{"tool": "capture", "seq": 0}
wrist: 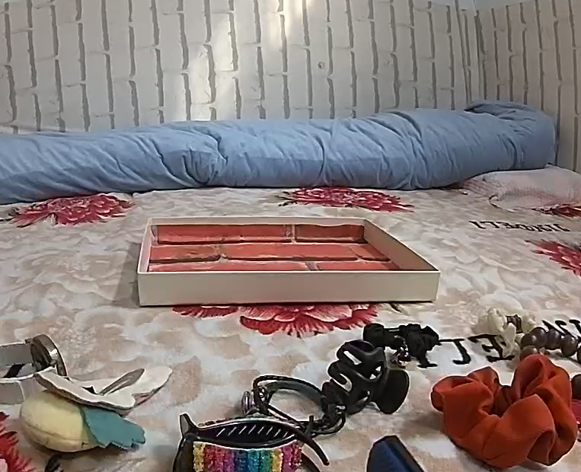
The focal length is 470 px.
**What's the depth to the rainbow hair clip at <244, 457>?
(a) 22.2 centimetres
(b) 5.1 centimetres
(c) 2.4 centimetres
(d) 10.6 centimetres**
a

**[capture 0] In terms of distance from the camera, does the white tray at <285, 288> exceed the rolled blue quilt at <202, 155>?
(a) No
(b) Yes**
a

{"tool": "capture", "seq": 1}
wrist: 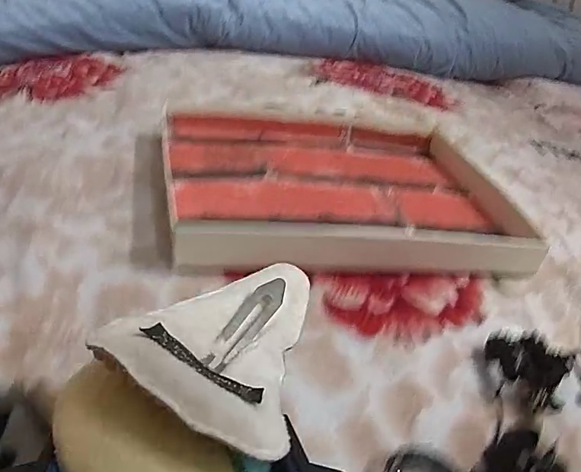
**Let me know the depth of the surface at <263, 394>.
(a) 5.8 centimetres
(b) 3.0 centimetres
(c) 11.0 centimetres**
c

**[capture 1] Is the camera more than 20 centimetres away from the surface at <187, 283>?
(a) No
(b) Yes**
b

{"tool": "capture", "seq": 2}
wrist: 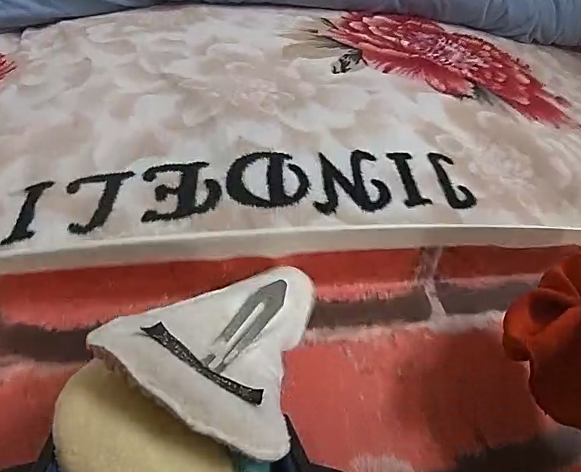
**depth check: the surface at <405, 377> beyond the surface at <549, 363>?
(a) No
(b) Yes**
b

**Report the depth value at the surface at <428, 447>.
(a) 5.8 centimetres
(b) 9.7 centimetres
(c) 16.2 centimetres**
c

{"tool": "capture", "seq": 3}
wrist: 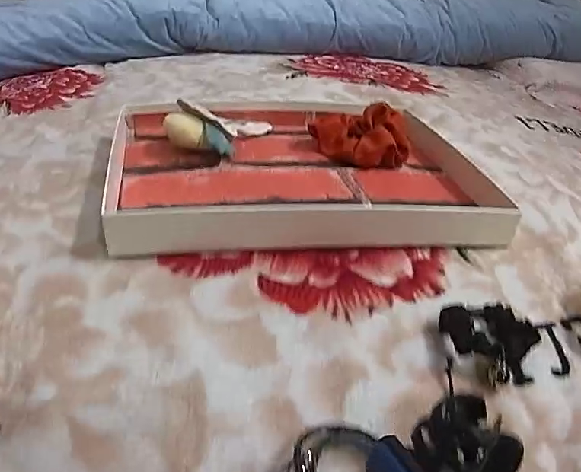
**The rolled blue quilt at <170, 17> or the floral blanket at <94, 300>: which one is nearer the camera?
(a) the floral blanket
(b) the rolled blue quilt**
a

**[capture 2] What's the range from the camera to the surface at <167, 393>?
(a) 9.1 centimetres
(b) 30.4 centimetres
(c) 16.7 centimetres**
a

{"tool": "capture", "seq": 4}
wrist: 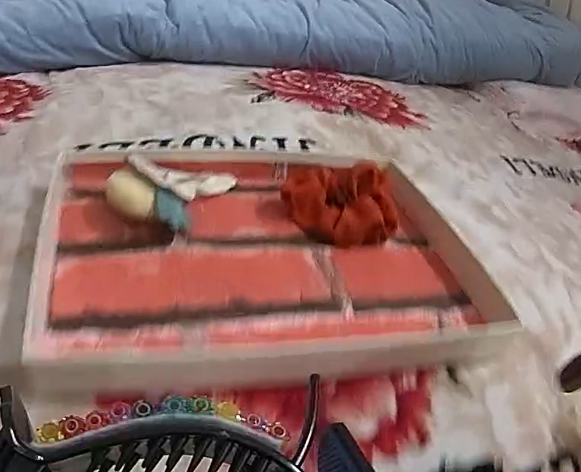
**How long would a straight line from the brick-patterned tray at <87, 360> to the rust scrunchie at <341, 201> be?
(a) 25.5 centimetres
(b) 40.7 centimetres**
a

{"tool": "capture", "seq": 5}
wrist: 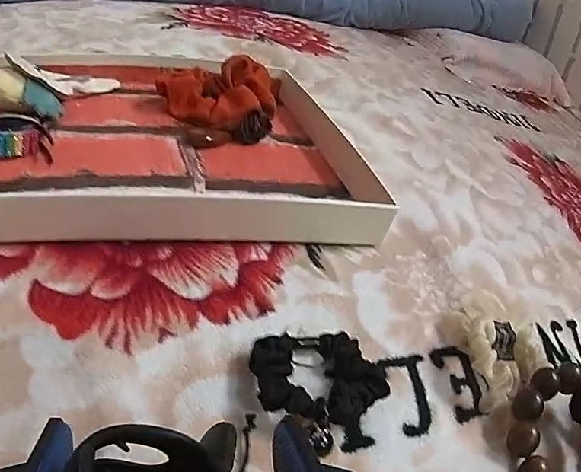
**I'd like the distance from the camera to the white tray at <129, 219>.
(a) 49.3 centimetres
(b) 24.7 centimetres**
b

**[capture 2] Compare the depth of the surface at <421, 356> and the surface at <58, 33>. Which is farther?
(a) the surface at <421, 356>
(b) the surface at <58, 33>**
b

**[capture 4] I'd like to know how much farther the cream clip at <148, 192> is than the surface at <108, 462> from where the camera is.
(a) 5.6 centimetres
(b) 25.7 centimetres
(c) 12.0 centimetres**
b

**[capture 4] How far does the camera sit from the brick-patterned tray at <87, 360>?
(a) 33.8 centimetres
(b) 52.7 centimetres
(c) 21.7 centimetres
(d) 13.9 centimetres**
c

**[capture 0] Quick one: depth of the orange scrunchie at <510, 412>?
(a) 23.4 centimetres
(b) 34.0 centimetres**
a

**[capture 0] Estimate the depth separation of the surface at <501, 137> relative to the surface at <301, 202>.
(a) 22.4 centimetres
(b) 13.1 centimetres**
a

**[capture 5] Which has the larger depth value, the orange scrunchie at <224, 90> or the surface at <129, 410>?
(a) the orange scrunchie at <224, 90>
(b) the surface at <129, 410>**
a

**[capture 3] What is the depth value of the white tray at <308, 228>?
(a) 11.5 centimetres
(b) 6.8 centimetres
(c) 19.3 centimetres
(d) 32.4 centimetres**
d

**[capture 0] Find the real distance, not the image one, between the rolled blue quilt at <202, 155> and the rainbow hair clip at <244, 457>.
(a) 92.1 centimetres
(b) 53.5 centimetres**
a

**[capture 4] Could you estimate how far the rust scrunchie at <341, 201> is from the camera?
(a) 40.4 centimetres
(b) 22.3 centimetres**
a

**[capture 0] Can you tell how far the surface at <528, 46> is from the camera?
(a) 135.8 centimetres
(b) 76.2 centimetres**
a

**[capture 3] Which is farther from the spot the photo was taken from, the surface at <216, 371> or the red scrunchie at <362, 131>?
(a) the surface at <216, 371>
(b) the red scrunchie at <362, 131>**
b

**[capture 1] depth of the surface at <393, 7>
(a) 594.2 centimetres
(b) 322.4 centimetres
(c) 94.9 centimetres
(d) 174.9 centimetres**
c

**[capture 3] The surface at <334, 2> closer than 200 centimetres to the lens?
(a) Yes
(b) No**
a

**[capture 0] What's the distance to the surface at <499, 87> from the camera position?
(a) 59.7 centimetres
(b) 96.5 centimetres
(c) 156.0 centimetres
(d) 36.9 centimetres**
c

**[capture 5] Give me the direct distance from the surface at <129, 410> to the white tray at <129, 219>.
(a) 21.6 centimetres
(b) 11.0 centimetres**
b

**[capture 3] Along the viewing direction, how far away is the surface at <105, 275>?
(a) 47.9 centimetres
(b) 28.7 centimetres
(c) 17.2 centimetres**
b

